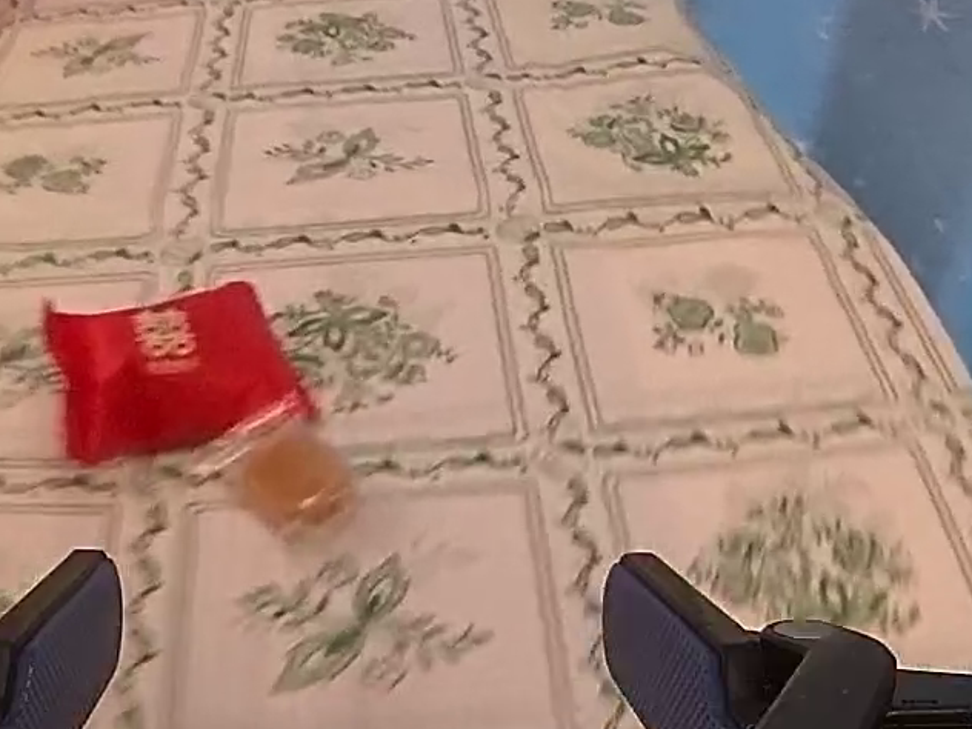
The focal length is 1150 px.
how big is the red snack packet at <188, 371> lengthwise
In inches, please.
About 2.2 inches.
Can the hand, opened 3 inches, get around the red snack packet at <188, 371>? True or false?
True.
Find the depth of the red snack packet at <188, 371>. In inches, please.
About 11.0 inches.
